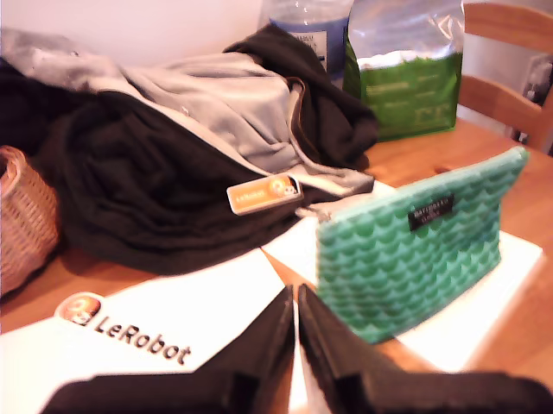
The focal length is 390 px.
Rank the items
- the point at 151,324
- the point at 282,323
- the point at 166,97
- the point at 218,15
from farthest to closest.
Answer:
the point at 218,15 → the point at 166,97 → the point at 151,324 → the point at 282,323

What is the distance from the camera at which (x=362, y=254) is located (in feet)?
1.035

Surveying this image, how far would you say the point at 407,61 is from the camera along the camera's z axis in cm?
58.9

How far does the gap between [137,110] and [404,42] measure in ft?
1.309

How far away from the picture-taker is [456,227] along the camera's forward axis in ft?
1.192

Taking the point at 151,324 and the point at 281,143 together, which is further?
the point at 281,143

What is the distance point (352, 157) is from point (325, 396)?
1.654 ft

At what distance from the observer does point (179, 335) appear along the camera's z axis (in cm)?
38.9

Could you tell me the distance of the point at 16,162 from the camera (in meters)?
0.440

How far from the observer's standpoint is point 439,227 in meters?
0.350

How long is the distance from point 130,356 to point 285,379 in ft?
1.056

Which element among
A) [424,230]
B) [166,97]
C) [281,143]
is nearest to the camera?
[424,230]

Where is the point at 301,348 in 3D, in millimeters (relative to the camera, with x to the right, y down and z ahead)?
(5, 40, 115)

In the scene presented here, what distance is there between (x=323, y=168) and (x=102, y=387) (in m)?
0.529

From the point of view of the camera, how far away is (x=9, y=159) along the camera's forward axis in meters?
0.448

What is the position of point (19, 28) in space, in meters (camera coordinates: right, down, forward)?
(-0.378, -0.263, 0.559)

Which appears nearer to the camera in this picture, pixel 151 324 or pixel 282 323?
pixel 282 323

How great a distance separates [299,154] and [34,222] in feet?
1.147

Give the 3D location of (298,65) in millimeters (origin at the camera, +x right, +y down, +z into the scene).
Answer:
(24, -220, 591)

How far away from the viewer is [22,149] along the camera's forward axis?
19.60 inches

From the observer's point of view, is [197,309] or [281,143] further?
[281,143]

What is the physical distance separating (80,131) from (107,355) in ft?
0.850

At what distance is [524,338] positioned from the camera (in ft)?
1.178
